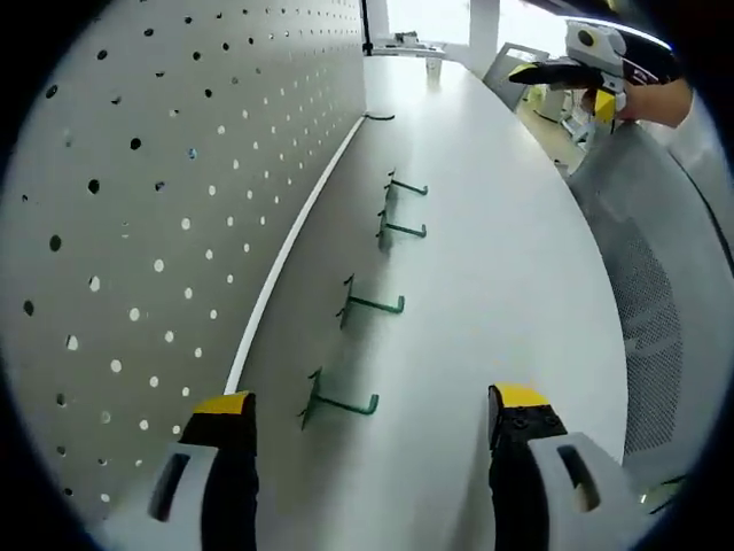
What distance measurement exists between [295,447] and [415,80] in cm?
92.0

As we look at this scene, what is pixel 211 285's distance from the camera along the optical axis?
0.398 ft

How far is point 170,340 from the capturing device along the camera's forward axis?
90 millimetres

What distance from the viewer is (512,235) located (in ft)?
0.69

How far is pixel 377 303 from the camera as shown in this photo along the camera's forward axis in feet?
0.59

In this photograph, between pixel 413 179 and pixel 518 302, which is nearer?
pixel 518 302

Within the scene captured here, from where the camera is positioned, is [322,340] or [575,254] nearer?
[322,340]

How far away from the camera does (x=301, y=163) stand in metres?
0.20

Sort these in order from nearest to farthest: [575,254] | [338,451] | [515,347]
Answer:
[338,451] < [515,347] < [575,254]

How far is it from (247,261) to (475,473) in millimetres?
214

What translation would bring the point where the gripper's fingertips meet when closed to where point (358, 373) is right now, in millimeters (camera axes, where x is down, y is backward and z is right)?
(11, -29, -5)

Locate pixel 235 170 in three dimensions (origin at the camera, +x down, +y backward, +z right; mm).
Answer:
(-68, -123, -83)

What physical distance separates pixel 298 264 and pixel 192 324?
110mm

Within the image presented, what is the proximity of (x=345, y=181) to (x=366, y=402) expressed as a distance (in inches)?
9.00

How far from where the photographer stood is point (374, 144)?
0.32 metres

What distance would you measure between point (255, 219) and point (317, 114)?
0.14 meters

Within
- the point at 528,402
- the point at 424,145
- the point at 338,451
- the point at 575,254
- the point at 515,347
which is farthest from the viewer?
the point at 424,145

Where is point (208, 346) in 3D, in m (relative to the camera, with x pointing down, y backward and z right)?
(0.040, -0.121, -0.099)

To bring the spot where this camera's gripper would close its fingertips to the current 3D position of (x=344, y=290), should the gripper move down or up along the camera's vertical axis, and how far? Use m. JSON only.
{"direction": "up", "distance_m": 0.043}

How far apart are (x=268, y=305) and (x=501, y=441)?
0.589ft

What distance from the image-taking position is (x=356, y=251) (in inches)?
8.15

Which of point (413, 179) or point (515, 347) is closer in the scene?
point (515, 347)

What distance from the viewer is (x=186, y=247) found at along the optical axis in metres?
0.10

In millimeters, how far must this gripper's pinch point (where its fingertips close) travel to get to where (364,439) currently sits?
50

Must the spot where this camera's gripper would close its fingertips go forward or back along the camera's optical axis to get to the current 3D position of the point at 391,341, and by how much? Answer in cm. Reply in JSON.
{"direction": "forward", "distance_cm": 4.0}

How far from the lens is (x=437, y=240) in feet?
0.69

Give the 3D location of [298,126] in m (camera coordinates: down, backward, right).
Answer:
(-0.140, -0.182, -0.065)
